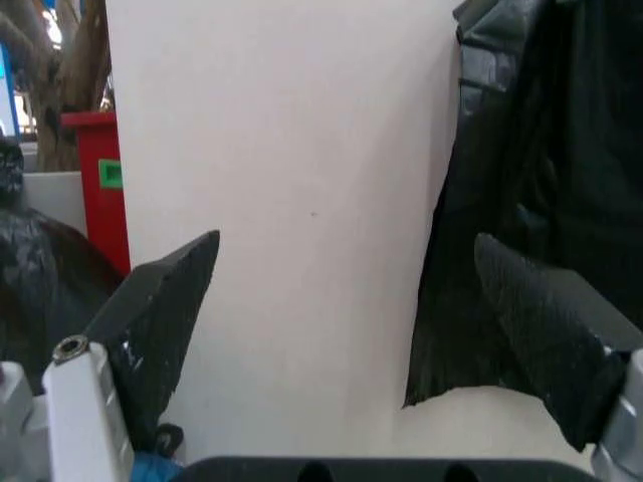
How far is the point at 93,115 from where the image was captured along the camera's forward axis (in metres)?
0.595

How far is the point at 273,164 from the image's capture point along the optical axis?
0.446 metres

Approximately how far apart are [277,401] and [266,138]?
1.025ft

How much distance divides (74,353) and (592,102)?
19.06 inches

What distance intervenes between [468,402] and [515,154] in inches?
11.69

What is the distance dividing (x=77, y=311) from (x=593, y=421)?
0.497 meters

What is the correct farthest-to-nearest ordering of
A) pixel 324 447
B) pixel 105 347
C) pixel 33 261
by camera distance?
pixel 324 447
pixel 33 261
pixel 105 347

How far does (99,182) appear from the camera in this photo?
0.618 meters

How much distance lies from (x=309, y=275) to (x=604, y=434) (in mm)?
415

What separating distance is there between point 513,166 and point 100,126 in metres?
0.684

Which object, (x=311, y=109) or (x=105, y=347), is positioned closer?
(x=105, y=347)

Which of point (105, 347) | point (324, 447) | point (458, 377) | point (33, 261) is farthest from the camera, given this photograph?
point (324, 447)

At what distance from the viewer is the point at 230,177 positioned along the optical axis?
0.451 metres

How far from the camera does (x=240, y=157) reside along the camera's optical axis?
44.4cm

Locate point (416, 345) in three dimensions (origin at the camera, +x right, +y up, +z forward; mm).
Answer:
(122, -95, 411)

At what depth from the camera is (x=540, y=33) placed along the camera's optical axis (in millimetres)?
355

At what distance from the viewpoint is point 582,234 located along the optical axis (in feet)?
1.315

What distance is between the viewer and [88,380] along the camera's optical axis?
0.065 m

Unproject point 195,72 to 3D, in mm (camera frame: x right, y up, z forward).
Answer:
(-160, 167, 420)

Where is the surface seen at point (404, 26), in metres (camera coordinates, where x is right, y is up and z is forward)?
(0.104, 0.202, 0.400)

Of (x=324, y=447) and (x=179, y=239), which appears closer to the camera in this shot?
(x=179, y=239)

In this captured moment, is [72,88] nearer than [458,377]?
No

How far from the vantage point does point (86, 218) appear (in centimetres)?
63.0
